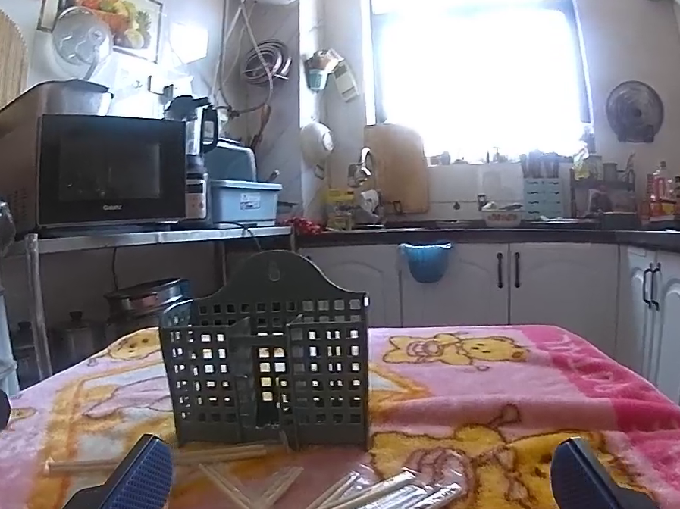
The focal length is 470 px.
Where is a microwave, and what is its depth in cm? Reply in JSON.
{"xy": [65, 172], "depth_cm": 84.4}
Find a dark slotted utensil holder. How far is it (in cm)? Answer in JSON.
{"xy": [280, 381], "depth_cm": 38.0}
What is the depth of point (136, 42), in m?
1.39
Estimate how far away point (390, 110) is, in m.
2.31
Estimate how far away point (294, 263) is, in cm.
42.6
